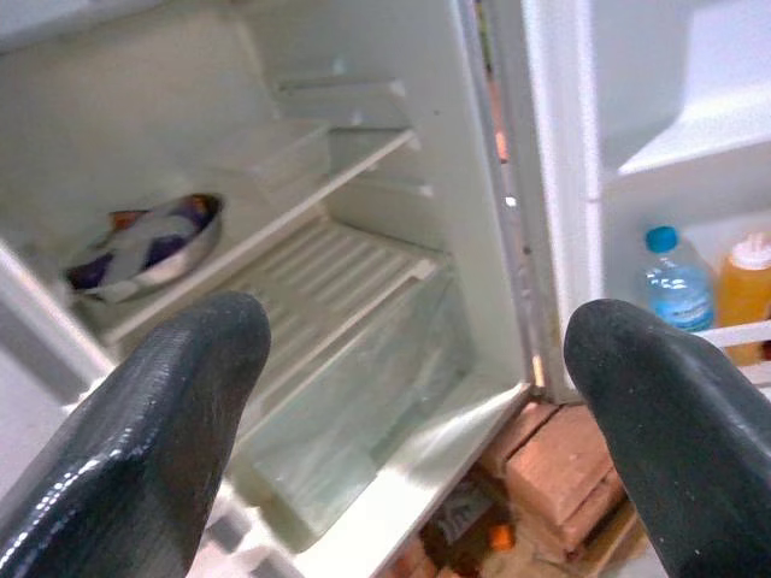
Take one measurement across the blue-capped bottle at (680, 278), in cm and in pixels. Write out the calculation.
Real span ≈ 7.0 cm
Endpoints: (646, 281), (711, 276)
Span in pixels = √((711 - 646)² + (281 - 276)²) = 65 px
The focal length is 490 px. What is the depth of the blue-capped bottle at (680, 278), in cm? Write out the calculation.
Distance = focal length · real span / span in pixels = 490 · 7.0 / 65 = 52.8 cm
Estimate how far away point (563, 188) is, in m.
0.467
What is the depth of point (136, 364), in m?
0.067
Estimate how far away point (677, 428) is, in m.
0.067
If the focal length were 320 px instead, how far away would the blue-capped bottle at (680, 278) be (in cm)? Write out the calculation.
Distance = focal length · real span / span in pixels = 320 · 7.0 / 65 = 34.5 cm
